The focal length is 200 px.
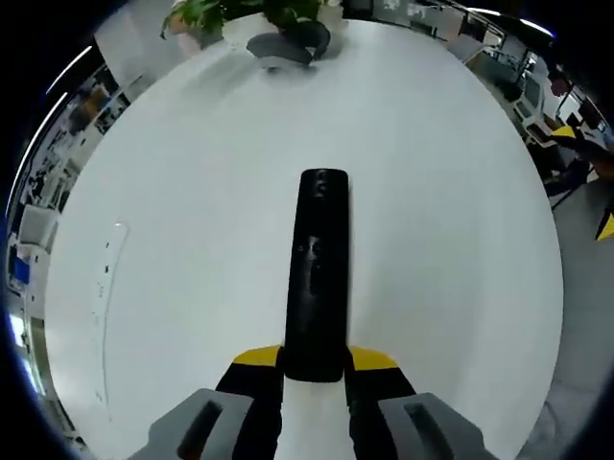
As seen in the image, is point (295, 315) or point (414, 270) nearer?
point (295, 315)

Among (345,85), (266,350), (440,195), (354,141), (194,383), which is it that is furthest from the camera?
(345,85)

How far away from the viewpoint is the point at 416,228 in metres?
0.149

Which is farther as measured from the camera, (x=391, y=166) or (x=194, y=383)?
(x=391, y=166)

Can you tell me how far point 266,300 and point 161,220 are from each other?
142mm

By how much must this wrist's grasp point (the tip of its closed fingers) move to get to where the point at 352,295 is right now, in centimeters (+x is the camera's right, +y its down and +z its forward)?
(2.7, -1.6, 1.1)

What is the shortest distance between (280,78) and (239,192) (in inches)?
9.16

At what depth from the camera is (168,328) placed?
0.130 metres

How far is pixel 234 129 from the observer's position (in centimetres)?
19.5

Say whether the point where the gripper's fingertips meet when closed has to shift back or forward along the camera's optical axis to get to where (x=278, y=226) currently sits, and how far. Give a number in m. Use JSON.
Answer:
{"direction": "forward", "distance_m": 0.029}

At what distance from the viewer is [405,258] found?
142 mm

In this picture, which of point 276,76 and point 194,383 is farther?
point 276,76

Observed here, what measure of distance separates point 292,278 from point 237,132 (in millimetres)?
183

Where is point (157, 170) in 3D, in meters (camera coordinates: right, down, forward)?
(-0.206, -0.099, 0.187)

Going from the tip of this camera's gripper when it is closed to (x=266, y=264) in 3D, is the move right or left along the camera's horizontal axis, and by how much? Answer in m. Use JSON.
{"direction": "left", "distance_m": 0.035}

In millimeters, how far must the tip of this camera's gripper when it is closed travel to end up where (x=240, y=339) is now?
56

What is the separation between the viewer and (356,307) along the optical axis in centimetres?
13.3

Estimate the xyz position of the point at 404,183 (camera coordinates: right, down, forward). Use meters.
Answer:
(0.077, -0.056, 0.163)

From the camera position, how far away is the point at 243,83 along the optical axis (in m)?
0.240

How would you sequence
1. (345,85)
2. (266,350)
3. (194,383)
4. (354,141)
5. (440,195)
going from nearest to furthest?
1. (266,350)
2. (194,383)
3. (440,195)
4. (354,141)
5. (345,85)

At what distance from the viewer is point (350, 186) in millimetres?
163

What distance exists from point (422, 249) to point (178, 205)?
227 mm

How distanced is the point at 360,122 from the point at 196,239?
20.4 cm

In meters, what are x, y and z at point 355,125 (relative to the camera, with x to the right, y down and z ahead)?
(0.041, -0.131, 0.189)

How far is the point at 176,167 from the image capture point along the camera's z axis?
18.4 centimetres

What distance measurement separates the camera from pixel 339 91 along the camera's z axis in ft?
0.703

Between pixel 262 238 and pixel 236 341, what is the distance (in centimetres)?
8.1
